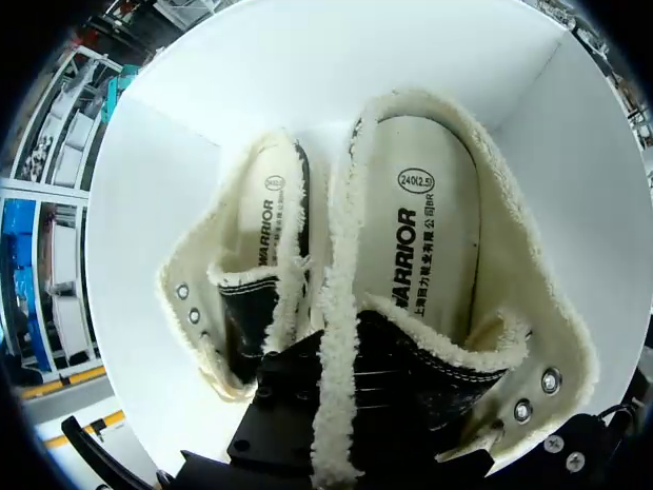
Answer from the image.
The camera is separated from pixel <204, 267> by 14 cm.
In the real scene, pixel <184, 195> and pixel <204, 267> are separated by 8 cm, point to point.
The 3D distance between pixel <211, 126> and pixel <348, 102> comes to 13 cm.
